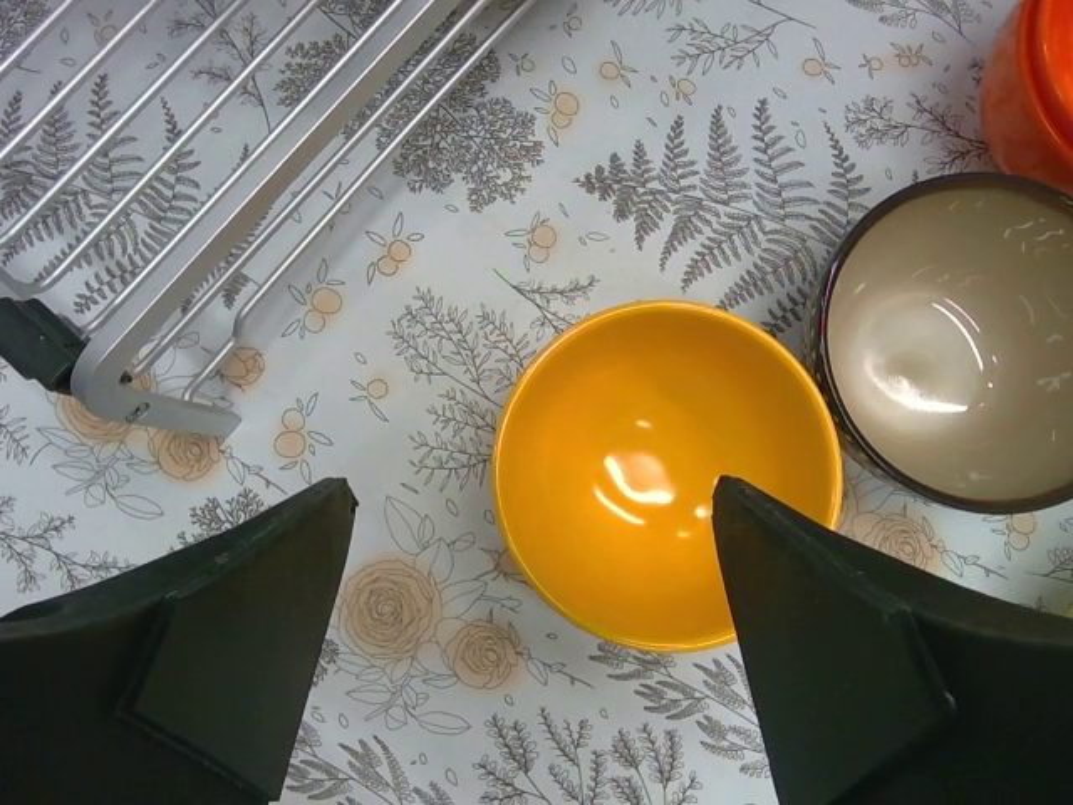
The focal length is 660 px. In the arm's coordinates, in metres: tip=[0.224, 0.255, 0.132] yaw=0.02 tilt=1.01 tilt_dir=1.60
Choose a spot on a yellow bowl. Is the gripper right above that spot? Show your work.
Yellow bowl: at (658, 398)
Going straight down, the gripper lands at: (537, 496)
Error right in the picture: about 0.046 m
Error up in the picture: about 0.037 m
Picture right, in the arm's axes = (cos(yaw), sin(yaw)) = (cos(0.02), sin(0.02)) = (1.000, 0.020)
Picture up, in the arm's axes = (-sin(yaw), cos(yaw)) = (-0.020, 1.000)
Move = error right * picture right + error up * picture up = 0.046 * (1.000, 0.020) + 0.037 * (-0.020, 1.000) = (0.045, 0.038) m
Goal = tip + move = (0.224, 0.255) + (0.045, 0.038) = (0.269, 0.293) m
Distance to move = sqrt(0.045^2 + 0.038^2) = 0.059 m
Lined up (within 0.02 m)? 0.059 >= 0.02, so no
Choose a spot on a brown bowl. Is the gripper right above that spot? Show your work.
Brown bowl: at (941, 336)
Going straight down, the gripper lands at: (537, 496)
Error right in the picture: about 0.163 m
Error up in the picture: about 0.065 m
Picture right, in the arm's axes = (cos(yaw), sin(yaw)) = (cos(0.02), sin(0.02)) = (1.000, 0.020)
Picture up, in the arm's axes = (-sin(yaw), cos(yaw)) = (-0.020, 1.000)
Move = error right * picture right + error up * picture up = 0.163 * (1.000, 0.020) + 0.065 * (-0.020, 1.000) = (0.162, 0.068) m
Goal = tip + move = (0.224, 0.255) + (0.162, 0.068) = (0.386, 0.323) m
Distance to move = sqrt(0.162^2 + 0.068^2) = 0.176 m
Lined up (within 0.02 m)? 0.176 >= 0.02, so no
